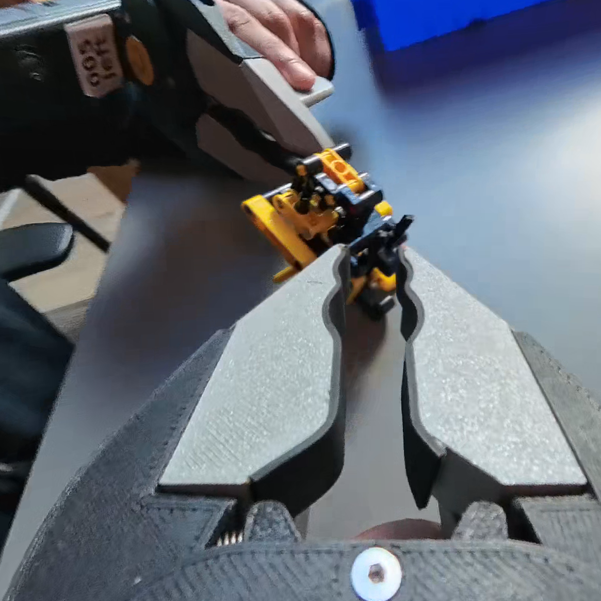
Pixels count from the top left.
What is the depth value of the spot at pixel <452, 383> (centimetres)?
7.8 cm
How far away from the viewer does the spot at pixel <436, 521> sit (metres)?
0.145 m
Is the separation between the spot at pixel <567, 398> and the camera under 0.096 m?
yes
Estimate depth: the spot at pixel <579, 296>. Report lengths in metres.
0.165 m
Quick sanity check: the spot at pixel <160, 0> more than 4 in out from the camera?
yes
